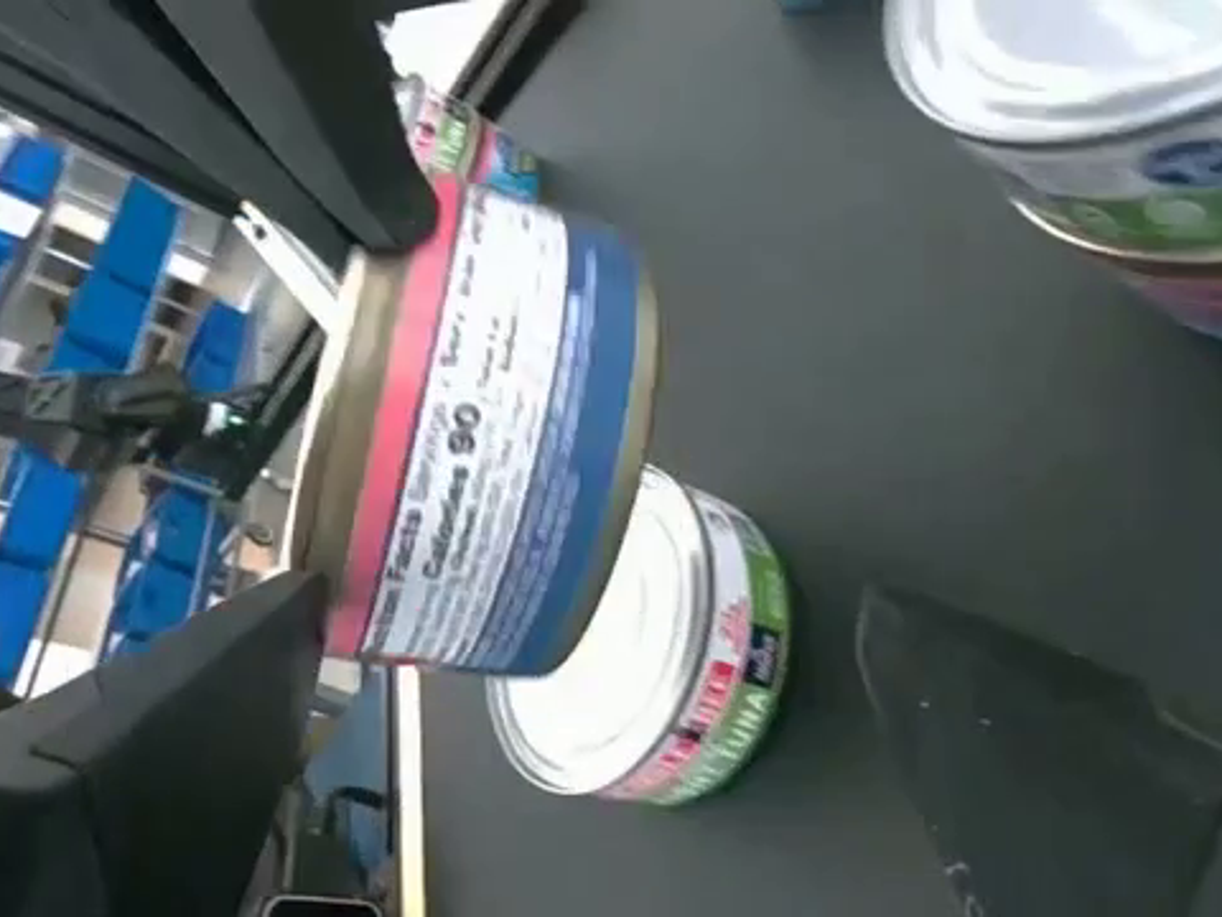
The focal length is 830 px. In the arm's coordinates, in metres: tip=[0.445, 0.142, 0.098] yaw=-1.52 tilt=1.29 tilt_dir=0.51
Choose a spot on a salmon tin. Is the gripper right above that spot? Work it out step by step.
Salmon tin: pixel (492, 434)
Going straight down, the gripper lands at: (1023, 746)
Offset right in the picture ~ 0.006 m (measured parallel to the ground, though from here the point appears left of the landing spot)
Offset up in the picture ~ 0.017 m
Picture right, in the arm's axes = (cos(yaw), sin(yaw)) = (cos(-1.52), sin(-1.52)) = (0.051, -0.999)
Picture up, in the arm's axes = (-sin(yaw), cos(yaw)) = (0.999, 0.051)
Move = offset right * picture right + offset up * picture up = 0.006 * (0.051, -0.999) + 0.017 * (0.999, 0.051) = (0.017, -0.005) m
Goal = tip + move = (0.445, 0.142) + (0.017, -0.005) = (0.462, 0.137) m
Length of the move = sqrt(0.017**2 + (-0.005)**2) = 0.018 m
Lined up (within 0.02 m)? 0.018 < 0.02, so yes
